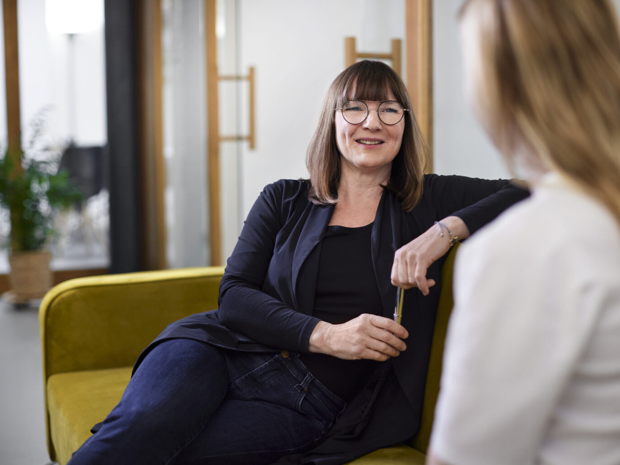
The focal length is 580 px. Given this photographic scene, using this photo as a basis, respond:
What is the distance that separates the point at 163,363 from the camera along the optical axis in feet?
4.20

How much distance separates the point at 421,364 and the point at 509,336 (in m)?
0.77

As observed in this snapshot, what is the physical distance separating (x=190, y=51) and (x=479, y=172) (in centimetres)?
279

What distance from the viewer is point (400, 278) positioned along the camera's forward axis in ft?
3.93

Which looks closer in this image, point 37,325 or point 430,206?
point 430,206

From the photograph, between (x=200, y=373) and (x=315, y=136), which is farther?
(x=315, y=136)

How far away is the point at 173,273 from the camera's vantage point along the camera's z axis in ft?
6.37

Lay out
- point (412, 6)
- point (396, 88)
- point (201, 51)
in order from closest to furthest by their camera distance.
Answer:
point (396, 88), point (412, 6), point (201, 51)

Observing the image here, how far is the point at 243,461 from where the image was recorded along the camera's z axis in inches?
46.4

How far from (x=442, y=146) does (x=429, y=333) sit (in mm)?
810

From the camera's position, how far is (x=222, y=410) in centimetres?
126

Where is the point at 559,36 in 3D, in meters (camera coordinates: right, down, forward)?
(0.25, -0.20, 0.58)

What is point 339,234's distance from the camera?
1.44 metres

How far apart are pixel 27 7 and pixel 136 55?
989mm

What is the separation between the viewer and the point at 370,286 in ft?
4.43

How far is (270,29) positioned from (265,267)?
5.96 ft

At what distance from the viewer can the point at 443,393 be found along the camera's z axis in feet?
1.85

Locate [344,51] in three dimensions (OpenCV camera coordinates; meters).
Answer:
(0.14, -0.70, 2.26)

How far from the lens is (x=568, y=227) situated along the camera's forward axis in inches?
20.6

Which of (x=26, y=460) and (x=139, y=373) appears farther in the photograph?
(x=26, y=460)

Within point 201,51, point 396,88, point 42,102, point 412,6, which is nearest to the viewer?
point 396,88

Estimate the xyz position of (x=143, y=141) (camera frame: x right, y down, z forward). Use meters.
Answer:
(-1.47, -0.80, 5.14)

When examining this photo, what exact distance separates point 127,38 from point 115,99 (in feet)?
1.75
